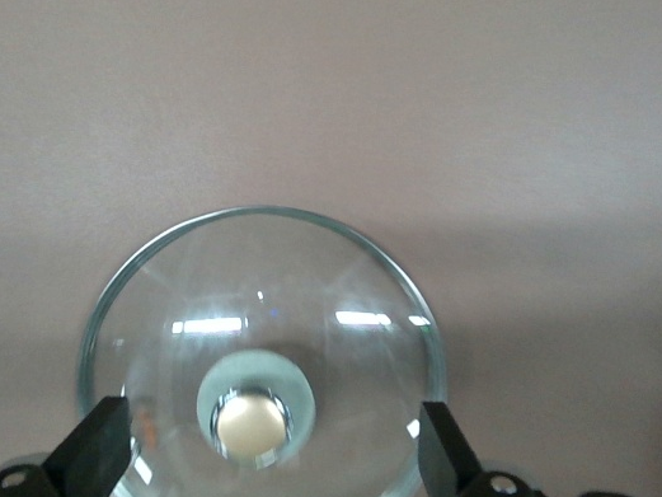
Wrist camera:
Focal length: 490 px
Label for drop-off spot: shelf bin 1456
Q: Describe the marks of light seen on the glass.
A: Bright white reflections
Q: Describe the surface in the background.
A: It is a plain, smooth, pinkish-beige surface with a soft sheen.
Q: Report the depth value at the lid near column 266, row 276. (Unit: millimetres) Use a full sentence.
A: In camera coordinates, the lid near column 266, row 276 has a depth of 324 mm.
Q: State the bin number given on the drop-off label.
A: 1456
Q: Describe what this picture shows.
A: A round, clear glass lid with a shiny gold-toned knob lies between two black gripper fingers on a plain surface.
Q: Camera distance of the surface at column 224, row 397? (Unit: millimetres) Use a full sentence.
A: The surface at column 224, row 397 is at a depth of 276 mm.
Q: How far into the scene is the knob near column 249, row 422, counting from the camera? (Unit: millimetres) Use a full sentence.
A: The distance between the lens and the knob near column 249, row 422 is 269 mm.
